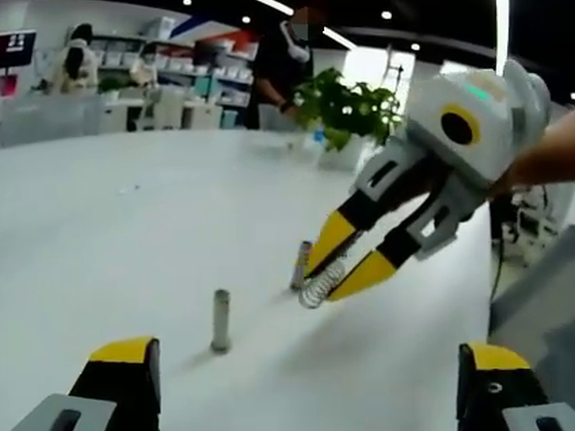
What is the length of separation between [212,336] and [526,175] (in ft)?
1.07

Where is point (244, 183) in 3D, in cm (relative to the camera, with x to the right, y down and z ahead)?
(-9.3, -6.9, 61.8)

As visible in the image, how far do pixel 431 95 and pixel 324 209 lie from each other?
415mm

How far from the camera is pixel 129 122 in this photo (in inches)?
95.45

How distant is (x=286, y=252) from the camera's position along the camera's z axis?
378 millimetres

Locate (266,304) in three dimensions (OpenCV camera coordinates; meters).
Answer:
(-0.022, 0.088, 0.278)

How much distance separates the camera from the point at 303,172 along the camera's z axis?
80.2 centimetres

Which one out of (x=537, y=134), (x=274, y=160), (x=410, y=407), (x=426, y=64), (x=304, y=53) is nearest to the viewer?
(x=537, y=134)

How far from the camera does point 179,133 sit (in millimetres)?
1092

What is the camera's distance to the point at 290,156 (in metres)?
0.98

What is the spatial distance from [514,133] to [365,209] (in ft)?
0.36

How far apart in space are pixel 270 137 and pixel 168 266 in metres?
1.12

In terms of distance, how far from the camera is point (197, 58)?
3.47 metres

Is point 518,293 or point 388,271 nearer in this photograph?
point 388,271

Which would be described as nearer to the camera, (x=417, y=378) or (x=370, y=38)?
(x=417, y=378)

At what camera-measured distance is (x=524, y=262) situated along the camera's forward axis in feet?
7.69

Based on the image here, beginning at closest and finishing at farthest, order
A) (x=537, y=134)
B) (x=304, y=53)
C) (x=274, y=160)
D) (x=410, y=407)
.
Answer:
(x=537, y=134) < (x=410, y=407) < (x=274, y=160) < (x=304, y=53)

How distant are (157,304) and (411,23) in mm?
5209

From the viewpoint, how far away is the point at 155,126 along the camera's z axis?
8.313 ft

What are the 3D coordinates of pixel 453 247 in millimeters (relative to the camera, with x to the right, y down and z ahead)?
(315, 62, 482)

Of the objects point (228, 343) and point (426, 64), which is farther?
point (426, 64)

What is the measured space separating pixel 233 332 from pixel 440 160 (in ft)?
0.71

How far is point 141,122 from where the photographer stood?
2.46m
